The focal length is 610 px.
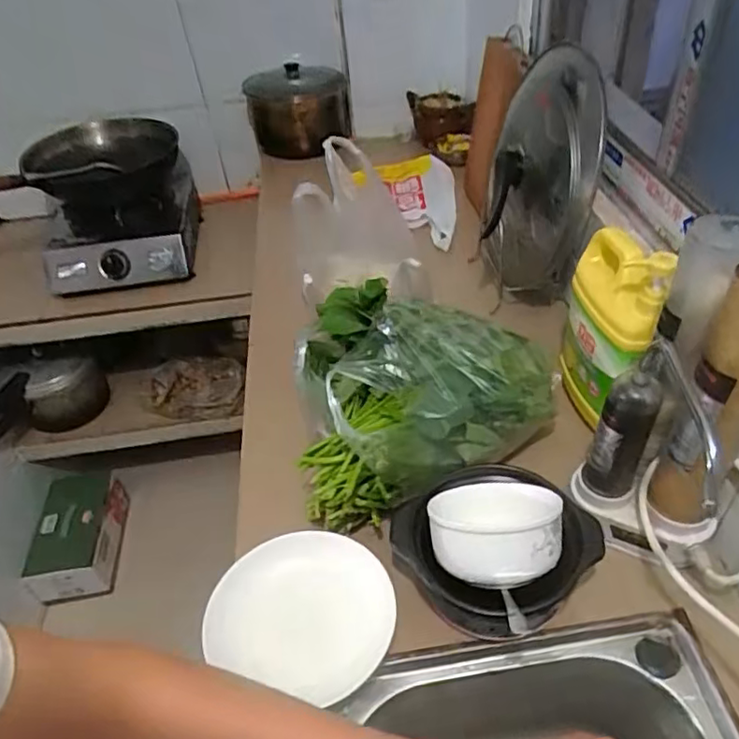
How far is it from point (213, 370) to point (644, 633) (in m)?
1.211

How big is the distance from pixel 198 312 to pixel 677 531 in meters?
1.037

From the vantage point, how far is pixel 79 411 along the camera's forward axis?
59.28 inches

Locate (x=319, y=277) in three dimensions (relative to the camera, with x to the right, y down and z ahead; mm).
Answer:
(-82, -153, 1031)

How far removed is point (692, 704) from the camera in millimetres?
519

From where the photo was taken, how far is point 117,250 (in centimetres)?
130.3

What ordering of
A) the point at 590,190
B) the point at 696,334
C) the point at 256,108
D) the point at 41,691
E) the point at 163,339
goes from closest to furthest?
1. the point at 41,691
2. the point at 696,334
3. the point at 590,190
4. the point at 256,108
5. the point at 163,339

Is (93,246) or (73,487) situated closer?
(93,246)

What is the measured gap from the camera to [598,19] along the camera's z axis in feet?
3.209

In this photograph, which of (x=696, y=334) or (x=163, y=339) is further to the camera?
(x=163, y=339)

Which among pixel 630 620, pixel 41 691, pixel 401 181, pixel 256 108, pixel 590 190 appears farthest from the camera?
pixel 256 108

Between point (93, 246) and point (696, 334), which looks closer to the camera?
point (696, 334)

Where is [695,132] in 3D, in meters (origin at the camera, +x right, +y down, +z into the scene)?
(0.373, -0.270, 0.684)

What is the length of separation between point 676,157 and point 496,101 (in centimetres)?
51.7

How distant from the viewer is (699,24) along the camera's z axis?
61.5 cm

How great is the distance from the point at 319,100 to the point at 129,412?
87.4 centimetres

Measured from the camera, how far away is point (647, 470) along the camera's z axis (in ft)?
1.983

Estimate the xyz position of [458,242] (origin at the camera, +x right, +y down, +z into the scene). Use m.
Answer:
(0.162, -0.226, 1.094)

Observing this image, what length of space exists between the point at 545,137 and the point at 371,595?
2.098ft

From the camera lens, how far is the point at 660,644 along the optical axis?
0.559 meters

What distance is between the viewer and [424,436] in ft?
2.053

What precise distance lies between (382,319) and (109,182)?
0.880 meters

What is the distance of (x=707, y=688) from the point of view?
523 millimetres
